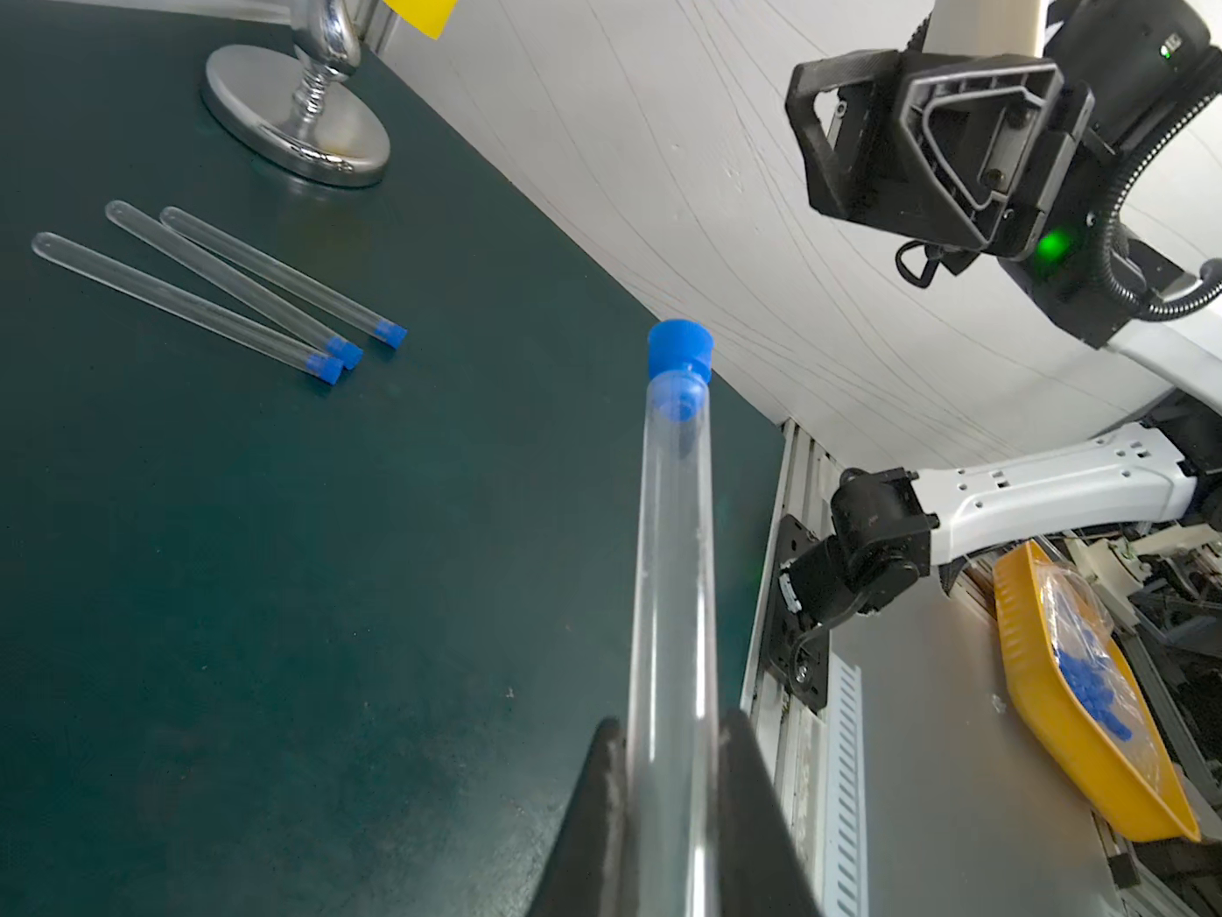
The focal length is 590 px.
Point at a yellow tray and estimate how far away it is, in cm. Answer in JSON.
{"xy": [1145, 811], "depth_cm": 64.9}
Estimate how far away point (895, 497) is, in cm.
50.1
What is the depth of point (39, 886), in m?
0.20
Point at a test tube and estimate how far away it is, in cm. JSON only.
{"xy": [59, 250], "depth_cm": 33.6}
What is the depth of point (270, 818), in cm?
24.7
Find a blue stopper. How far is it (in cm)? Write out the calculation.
Location: (678, 341)
Edges: (648, 347), (712, 353)
Span in pixels = √((712 − 648)² + (353 − 347)²) = 64 px
Actual span ≈ 1.6 cm
Distance from the camera = focal length × actual span ÷ span in pixels = 590 × 1.6 ÷ 64 = 14.8 cm
